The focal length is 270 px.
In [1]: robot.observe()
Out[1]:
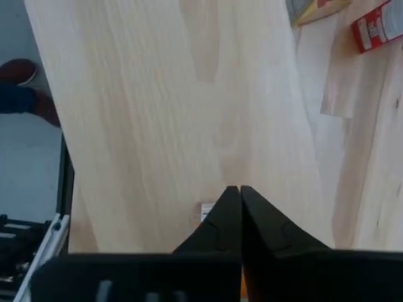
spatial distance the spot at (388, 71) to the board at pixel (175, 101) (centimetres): 30.5
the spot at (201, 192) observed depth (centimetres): 22.2
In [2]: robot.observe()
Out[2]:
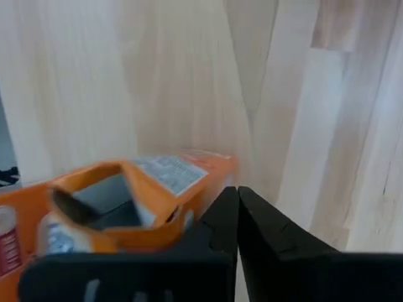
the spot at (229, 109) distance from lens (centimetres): 17.8
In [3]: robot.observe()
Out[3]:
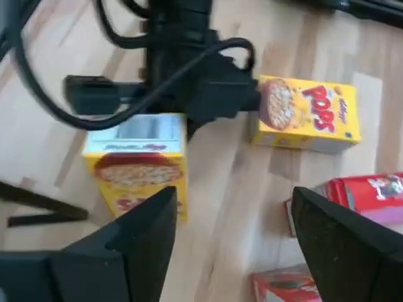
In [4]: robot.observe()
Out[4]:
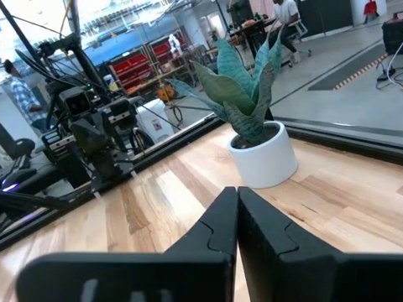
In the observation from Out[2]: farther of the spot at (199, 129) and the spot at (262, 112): spot at (262, 112)
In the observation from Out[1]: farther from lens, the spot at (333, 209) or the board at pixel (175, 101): spot at (333, 209)
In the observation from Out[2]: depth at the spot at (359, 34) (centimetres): 27.9
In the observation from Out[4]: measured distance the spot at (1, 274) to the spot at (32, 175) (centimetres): 65.7
